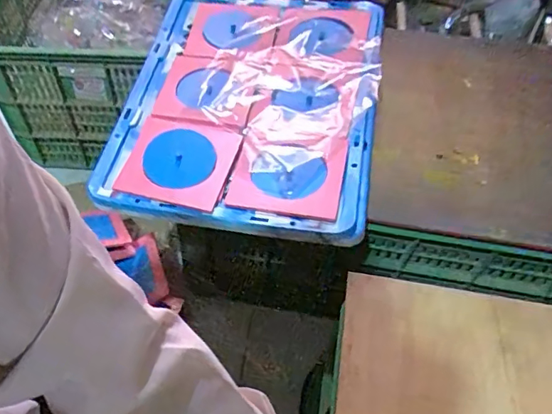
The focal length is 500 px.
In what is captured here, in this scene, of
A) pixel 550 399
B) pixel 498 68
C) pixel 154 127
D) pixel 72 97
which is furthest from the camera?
pixel 72 97

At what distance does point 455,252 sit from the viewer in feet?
2.346

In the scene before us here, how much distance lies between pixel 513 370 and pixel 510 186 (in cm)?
27.3

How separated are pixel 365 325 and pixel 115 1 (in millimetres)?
913

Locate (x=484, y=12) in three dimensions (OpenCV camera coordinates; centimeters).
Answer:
(49.8, -46.8, 136.0)

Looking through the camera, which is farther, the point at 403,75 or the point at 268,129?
the point at 403,75

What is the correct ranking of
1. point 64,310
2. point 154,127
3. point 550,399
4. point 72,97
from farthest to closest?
point 72,97, point 154,127, point 550,399, point 64,310

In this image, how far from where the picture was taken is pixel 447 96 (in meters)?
0.872

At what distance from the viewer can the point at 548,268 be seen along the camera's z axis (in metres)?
0.722

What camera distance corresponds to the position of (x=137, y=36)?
3.419 feet

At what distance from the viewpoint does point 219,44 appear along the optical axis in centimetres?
85.3

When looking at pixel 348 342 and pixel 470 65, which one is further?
pixel 470 65

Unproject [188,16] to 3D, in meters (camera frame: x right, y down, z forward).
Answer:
(-0.152, -0.319, 0.869)

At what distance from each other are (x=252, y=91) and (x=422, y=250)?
333 mm

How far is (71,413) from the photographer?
237mm

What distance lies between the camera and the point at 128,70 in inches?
34.76

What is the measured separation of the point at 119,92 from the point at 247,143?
0.364 m

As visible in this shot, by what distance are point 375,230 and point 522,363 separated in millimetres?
233

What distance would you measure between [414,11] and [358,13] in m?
0.583

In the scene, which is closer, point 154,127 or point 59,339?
point 59,339

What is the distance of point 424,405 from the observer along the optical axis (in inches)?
21.33

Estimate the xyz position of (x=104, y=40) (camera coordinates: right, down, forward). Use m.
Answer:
(-0.354, -0.339, 1.024)

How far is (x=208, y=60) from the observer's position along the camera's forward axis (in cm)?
81.3
